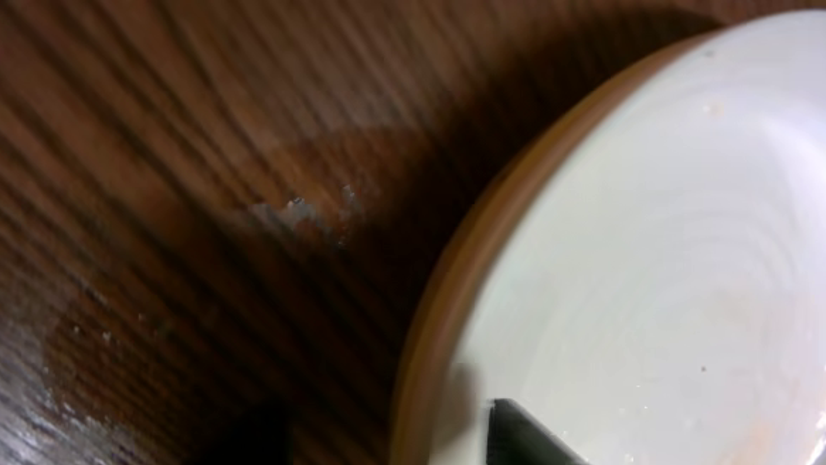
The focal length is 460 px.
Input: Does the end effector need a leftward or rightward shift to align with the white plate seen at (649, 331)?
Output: right
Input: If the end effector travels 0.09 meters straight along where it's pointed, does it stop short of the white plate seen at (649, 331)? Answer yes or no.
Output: No
